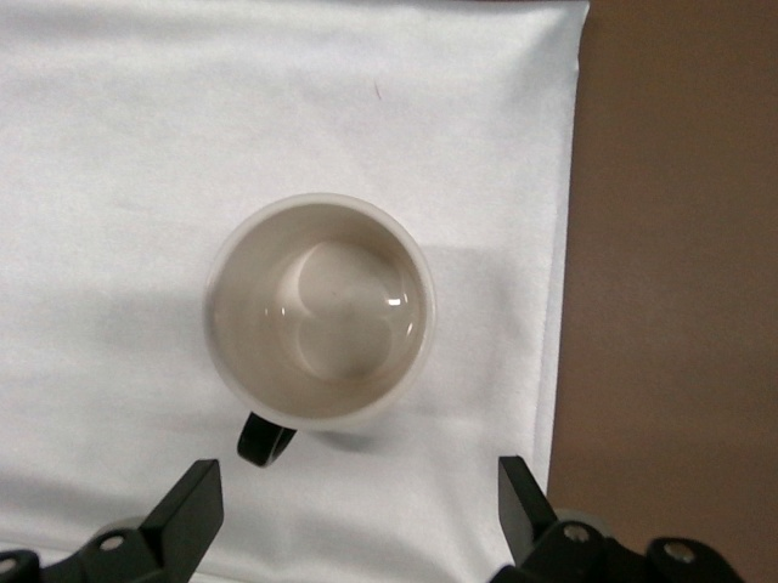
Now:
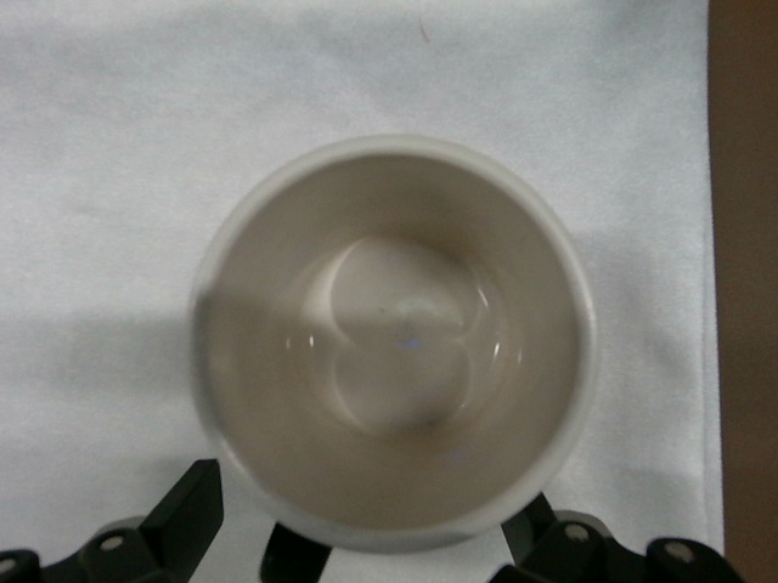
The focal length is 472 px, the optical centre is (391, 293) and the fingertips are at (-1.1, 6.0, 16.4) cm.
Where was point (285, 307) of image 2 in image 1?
[265, 287]
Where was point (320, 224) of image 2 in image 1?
[291, 231]
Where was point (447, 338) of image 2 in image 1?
[378, 315]
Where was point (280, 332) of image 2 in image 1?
[261, 304]
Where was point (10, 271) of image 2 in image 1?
[67, 246]
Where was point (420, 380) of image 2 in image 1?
[357, 343]
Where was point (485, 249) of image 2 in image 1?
[403, 255]
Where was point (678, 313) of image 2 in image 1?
[529, 306]
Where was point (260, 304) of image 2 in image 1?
[247, 283]
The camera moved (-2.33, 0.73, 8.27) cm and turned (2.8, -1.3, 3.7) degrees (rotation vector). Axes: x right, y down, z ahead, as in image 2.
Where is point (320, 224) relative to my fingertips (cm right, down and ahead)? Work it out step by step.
Match in image 1: (291, 231)
Lens distortion: small
Without the rotation = (291, 231) rotated by (-2.8, 1.3, -3.7) degrees = (300, 261)
Disparity in y = 261 - 224 = 37 px
Pixels from centre = 261 - 293 = -32 px
Depth = (focal length * move down - pixels from centre * move ahead) / disparity = (472 * 0.73 - (-32) * 8.27) / 37 = (344.56 - (-264.64)) / 37 = 609.2 / 37 = 16.5 cm
Right of the camera = (x - centre x) * depth / focal length = (320 - 391) * 16.5 / 472 = -2.5 cm
Down from the camera = (y - centre y) * depth / focal length = (224 - 293) * 16.5 / 472 = -2.4 cm
Offset = (right, down, depth) - fingertips = (-2.5, -2.4, 16.5) - (-1.1, 6.0, 16.4) = (-1.4, -8.4, 0.1) cm
Between the fingers? no
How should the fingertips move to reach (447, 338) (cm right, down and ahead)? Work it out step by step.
Match in image 1: (378, 315)
Lens distortion: small
Without the rotation = (378, 315) rotated by (-2.8, 1.3, -3.7) degrees = (391, 339)
Disparity in x = 391 - 447 = -56 px
Pixels from centre = 391 - 391 = 0 px
Depth = (focal length * move right - pixels from centre * move ahead) / disparity = (472 * (-2.33) - 0 * 8.27) / (-56) = (-1099.76 - 0) / (-56) = -1099.76 / (-56) = 19.6 cm
Right of the camera = (x - centre x) * depth / focal length = (447 - 391) * 19.6 / 472 = 2.3 cm
Down from the camera = (y - centre y) * depth / focal length = (338 - 293) * 19.6 / 472 = 1.9 cm
Offset = (right, down, depth) - fingertips = (2.3, 1.9, 19.6) - (-1.1, 6.0, 16.4) = (3.4, -4.1, 3.2) cm
Between the fingers? no
